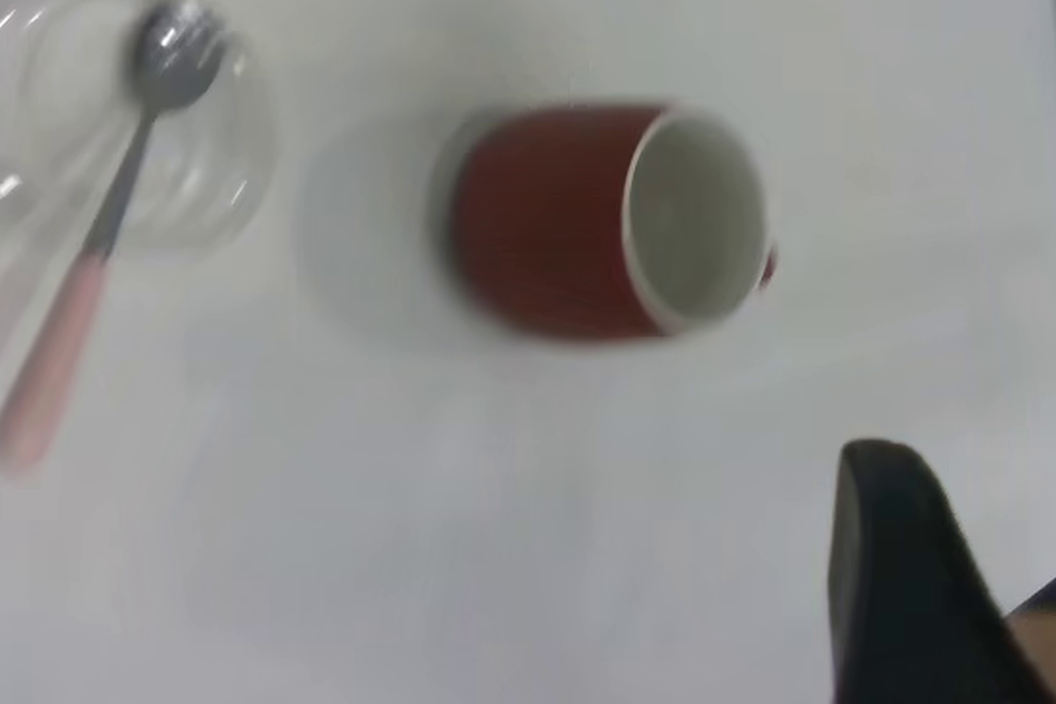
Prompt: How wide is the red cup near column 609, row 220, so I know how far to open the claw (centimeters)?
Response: 7.8 cm.

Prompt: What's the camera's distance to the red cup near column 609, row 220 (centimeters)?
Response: 36.7 cm.

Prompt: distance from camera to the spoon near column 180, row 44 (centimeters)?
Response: 35.0 cm.

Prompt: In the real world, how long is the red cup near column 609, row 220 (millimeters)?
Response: 111 mm.

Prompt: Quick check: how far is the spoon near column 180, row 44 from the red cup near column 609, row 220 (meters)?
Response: 0.138 m.

